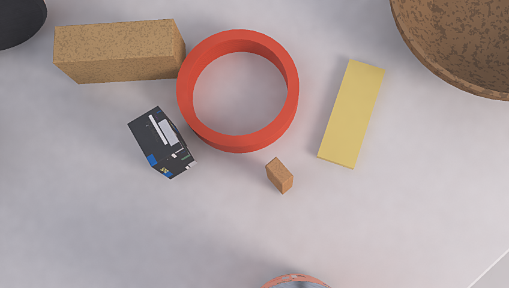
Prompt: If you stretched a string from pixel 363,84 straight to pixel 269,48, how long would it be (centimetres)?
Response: 8 centimeters

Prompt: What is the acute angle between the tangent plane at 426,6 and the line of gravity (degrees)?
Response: 59°

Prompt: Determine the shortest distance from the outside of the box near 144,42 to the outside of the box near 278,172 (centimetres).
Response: 10 centimeters

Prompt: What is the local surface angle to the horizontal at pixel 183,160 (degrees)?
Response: 90°

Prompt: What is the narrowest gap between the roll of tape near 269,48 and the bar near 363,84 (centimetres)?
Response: 3 centimeters

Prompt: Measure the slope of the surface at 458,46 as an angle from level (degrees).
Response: 0°

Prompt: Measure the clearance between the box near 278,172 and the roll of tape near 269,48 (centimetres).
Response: 2 centimeters

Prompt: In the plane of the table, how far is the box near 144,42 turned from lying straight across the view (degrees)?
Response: 2°

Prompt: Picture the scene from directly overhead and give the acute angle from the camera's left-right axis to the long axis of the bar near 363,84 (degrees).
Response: 70°

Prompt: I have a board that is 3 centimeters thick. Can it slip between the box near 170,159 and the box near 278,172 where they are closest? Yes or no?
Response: yes

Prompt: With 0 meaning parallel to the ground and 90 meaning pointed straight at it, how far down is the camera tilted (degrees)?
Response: 77°

